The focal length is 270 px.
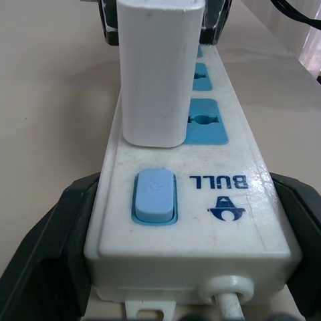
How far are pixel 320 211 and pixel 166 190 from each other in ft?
0.135

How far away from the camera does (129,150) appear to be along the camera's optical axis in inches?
3.66

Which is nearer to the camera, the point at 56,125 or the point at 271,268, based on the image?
the point at 271,268

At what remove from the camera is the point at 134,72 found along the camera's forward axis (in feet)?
0.250

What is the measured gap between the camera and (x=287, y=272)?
0.071 m

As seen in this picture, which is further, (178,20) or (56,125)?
(56,125)

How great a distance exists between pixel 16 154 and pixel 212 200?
0.326ft

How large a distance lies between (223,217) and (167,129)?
34 millimetres

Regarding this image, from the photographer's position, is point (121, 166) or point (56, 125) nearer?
point (121, 166)

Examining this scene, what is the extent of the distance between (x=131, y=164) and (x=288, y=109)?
0.129m

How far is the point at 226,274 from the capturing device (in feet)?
0.232

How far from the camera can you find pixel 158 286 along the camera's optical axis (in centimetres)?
7.6

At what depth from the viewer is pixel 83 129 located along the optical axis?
0.477 feet

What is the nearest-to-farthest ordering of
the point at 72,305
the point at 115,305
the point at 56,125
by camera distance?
1. the point at 72,305
2. the point at 115,305
3. the point at 56,125

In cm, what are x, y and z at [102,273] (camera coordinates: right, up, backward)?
(-1.6, -3.0, -7.0)

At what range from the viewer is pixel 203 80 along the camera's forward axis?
0.134 m

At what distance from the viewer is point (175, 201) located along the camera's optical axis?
78mm

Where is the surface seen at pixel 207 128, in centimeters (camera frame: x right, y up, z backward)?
(1.8, 1.2, -10.2)

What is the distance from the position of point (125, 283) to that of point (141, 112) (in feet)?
0.172

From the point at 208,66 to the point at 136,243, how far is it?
0.114 meters

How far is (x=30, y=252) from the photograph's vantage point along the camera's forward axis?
0.195 feet

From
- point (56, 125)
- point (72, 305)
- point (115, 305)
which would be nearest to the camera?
point (72, 305)

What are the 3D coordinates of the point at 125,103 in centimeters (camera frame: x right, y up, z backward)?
(-1.1, 1.9, -8.6)
